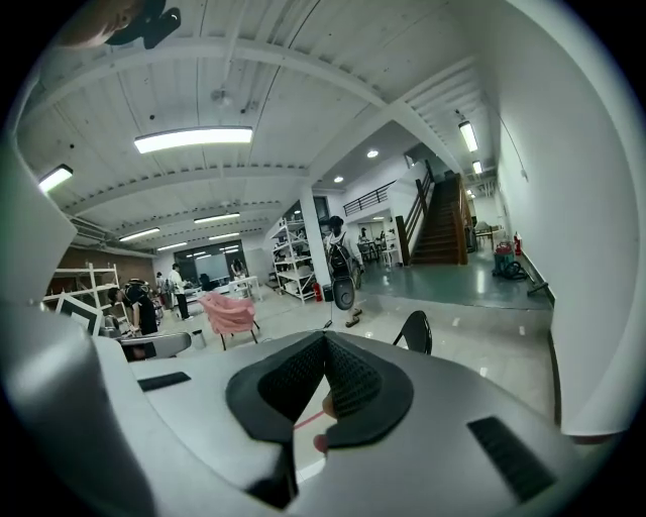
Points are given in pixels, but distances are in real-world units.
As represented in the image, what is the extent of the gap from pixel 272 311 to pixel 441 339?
3202 mm

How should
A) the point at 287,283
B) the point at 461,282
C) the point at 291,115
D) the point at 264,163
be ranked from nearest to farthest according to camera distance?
1. the point at 291,115
2. the point at 461,282
3. the point at 264,163
4. the point at 287,283

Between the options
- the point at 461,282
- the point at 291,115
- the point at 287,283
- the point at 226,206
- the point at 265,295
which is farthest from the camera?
the point at 265,295

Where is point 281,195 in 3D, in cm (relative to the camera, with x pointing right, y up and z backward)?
(-129.3, 172.4, -411.8)

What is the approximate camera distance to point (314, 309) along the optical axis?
2.970m

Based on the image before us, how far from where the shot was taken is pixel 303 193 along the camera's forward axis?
338.5 cm

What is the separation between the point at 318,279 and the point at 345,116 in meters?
3.105

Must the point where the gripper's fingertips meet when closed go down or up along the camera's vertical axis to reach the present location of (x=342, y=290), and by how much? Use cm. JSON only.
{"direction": "down", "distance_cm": 40.4}

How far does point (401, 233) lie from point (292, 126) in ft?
10.828

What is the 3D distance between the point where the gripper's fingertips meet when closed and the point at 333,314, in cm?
267.0

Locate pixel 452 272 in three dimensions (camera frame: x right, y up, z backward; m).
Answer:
(2.306, -0.304, -2.313)

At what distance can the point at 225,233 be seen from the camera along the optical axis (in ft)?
16.368

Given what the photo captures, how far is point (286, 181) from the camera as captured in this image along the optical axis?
3361 millimetres

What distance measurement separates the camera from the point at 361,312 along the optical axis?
239.0 centimetres

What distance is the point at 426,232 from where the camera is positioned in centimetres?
400.9

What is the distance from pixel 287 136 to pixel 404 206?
3.490 meters

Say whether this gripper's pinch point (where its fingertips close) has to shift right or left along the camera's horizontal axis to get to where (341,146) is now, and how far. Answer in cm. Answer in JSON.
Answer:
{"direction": "right", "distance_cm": 24.8}

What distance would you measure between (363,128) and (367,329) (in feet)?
8.894

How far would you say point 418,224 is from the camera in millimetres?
4360

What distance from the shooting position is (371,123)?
159.3 cm

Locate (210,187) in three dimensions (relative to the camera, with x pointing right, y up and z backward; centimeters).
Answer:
(-240.0, 141.5, -256.8)

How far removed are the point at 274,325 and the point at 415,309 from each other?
231.9cm

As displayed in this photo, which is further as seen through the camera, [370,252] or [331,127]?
[370,252]

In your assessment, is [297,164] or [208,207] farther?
[208,207]

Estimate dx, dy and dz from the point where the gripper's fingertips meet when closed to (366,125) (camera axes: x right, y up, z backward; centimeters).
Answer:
(54.4, 177.0, -151.9)

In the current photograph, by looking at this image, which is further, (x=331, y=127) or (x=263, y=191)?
(x=263, y=191)

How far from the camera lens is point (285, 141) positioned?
79.00 inches
